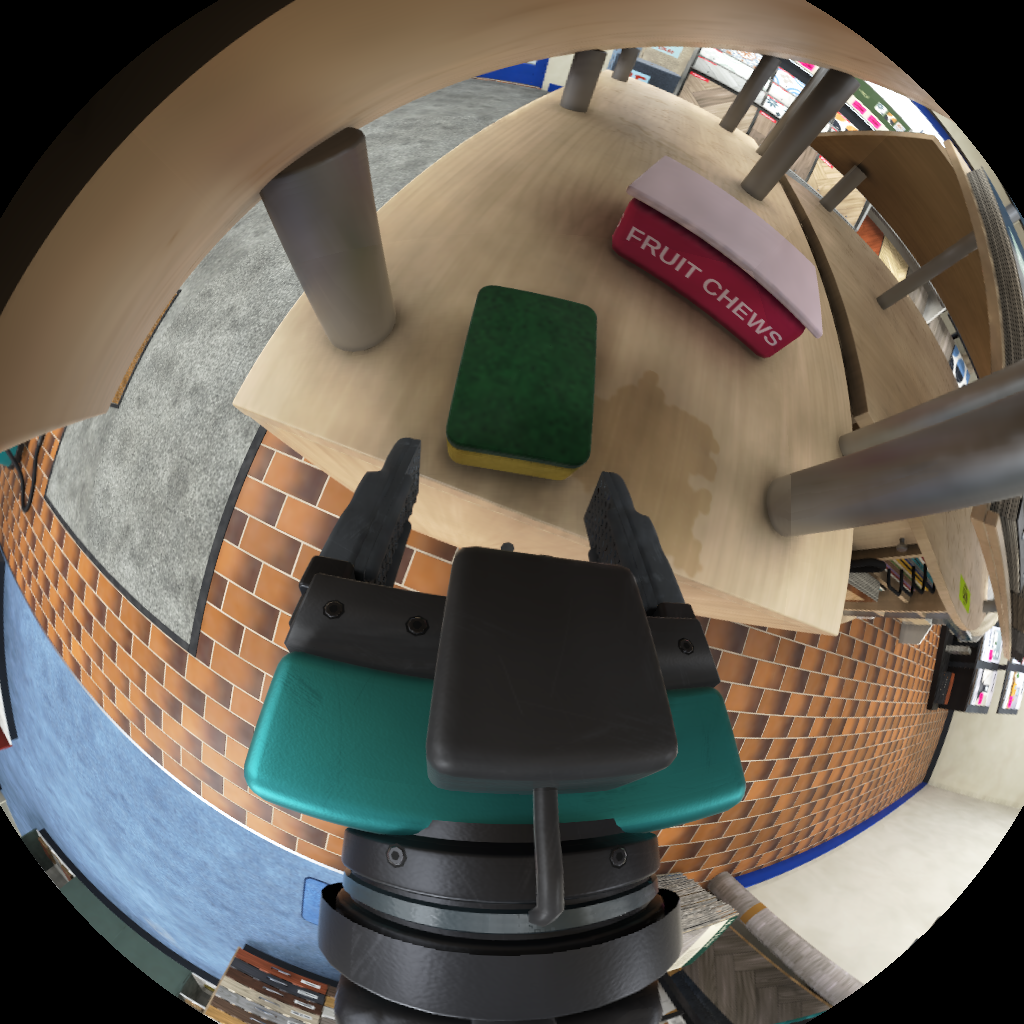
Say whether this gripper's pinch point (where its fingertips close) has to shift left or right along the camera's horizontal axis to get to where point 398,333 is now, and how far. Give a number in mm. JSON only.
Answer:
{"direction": "left", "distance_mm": 65}

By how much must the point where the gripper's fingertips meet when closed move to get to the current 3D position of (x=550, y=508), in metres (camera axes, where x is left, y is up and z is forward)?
(-0.021, -0.012, 0.023)

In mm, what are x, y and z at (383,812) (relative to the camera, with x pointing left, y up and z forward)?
(19, -45, 37)

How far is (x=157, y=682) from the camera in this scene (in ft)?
2.225

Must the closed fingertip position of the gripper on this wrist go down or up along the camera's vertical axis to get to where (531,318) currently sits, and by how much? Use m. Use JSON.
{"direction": "up", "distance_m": 0.083}

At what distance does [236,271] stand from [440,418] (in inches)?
64.45

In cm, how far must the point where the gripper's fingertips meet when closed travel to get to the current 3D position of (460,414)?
3.6

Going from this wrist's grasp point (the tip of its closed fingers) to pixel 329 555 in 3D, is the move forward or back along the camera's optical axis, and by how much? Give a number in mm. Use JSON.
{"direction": "back", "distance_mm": 71}

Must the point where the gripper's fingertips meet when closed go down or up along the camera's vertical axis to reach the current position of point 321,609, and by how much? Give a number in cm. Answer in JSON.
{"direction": "down", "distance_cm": 3.4}

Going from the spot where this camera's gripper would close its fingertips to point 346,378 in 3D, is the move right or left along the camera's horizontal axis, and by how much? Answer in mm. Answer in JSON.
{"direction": "left", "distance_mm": 91}

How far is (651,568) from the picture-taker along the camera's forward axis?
10.7 centimetres

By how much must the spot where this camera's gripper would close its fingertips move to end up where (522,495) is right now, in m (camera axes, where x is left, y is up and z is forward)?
(-0.007, -0.006, 0.022)

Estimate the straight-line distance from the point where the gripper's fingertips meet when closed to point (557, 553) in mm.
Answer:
133

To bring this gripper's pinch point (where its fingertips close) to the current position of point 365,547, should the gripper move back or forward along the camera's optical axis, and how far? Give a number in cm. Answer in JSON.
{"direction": "back", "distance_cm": 6.5}

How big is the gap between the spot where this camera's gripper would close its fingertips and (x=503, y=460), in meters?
0.010

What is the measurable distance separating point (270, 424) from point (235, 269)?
1579mm

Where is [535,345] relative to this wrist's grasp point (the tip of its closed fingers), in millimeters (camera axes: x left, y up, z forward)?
(-13, 66, 1)

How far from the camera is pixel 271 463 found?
859 millimetres

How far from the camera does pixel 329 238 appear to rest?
0.316 ft

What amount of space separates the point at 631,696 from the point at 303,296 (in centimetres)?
26.8
